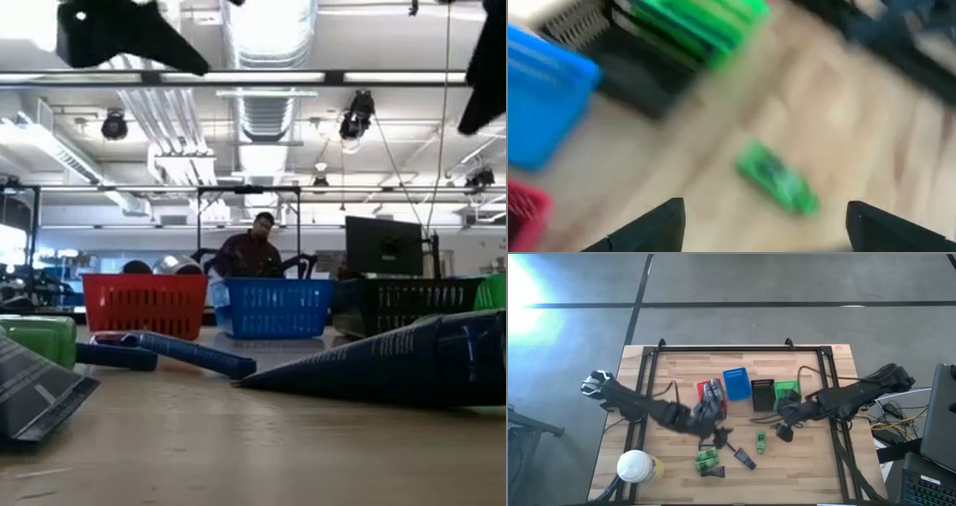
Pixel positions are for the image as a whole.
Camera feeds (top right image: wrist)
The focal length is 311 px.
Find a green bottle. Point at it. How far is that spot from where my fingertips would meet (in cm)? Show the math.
Where the fingertips would meet: pixel (767, 212), depth ≈ 11.0 cm
Green bottle: pixel (775, 177), depth ≈ 32.7 cm
Forward = object depth − fingertip depth = 32.7 − 11.0 = 21.7 cm
Right of the fingertips ≈ 2.9 cm
Down from the fingertips ≈ 0.1 cm
Straight-line distance = √(forward² + right² + down²) = √(21.7² + 2.9² + 0.1²) = 21.9 cm
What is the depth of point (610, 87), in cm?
33.4
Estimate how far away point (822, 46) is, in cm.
49.2
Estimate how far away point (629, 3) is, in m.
0.354
